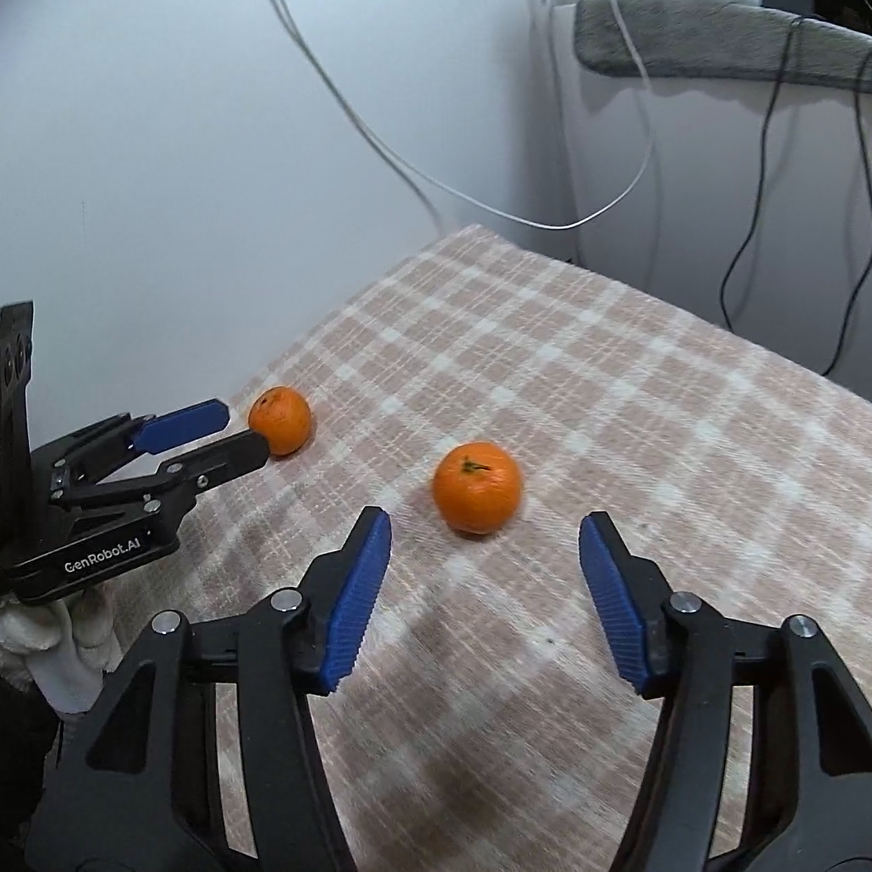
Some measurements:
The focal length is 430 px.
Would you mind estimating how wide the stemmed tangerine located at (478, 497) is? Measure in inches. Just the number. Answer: 1.5
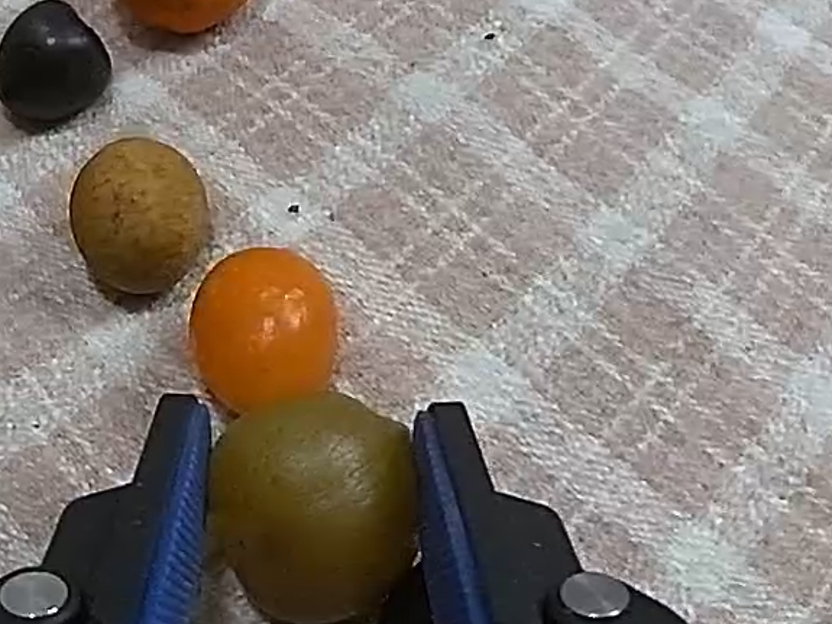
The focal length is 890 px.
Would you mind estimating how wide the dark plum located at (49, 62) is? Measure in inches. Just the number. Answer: 1.0
